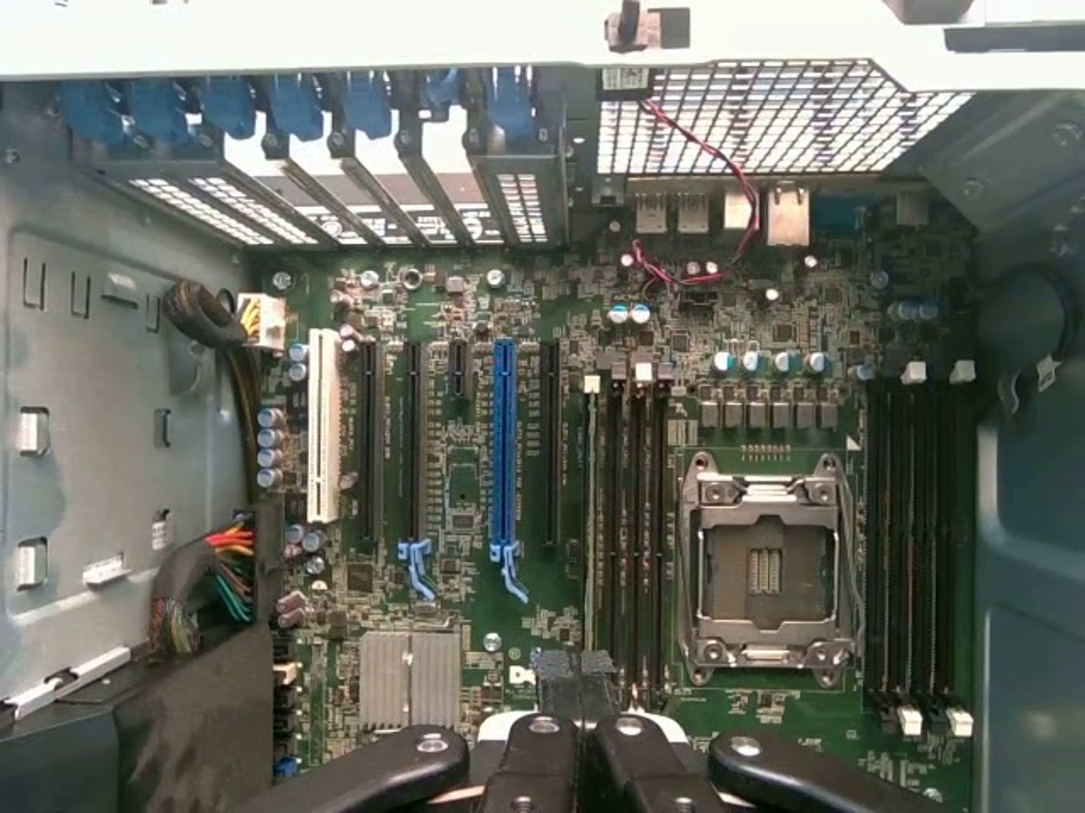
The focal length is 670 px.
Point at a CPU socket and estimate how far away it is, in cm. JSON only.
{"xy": [767, 554], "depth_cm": 29.6}
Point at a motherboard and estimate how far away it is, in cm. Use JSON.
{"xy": [533, 456], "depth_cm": 30.4}
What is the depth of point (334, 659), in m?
0.309
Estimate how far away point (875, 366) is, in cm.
29.5
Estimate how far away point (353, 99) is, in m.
0.185
